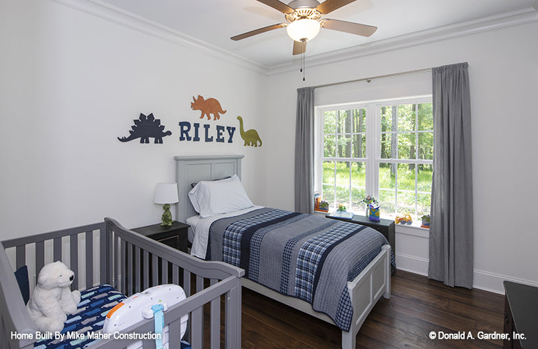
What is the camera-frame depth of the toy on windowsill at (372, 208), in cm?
348.0
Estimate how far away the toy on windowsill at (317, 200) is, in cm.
413.3
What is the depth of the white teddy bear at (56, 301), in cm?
143.8
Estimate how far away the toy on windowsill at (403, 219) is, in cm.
347.9
